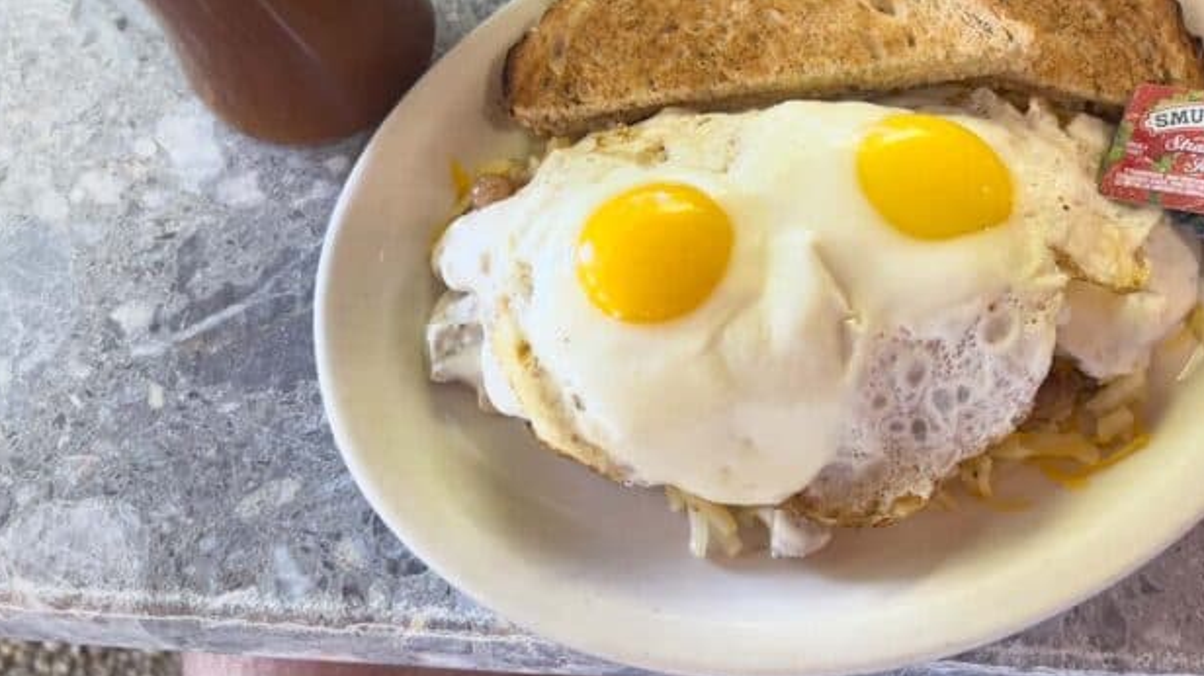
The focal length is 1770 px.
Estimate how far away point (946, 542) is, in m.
0.45
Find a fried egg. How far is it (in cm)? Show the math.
Pixel: (786, 294)
Edge pixels: (434, 364), (1138, 253)
Size in the image = √((1138 - 434)² + (364 - 253)²) = 713 px
True size ≈ 17.3 cm
Distance = focal length × true size / size in the image = 1770 × 17.3 / 713 = 42.9 cm
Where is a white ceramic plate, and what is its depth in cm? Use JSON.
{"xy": [636, 544], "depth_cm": 45.3}
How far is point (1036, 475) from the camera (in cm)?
45.7
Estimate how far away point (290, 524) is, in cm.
48.7
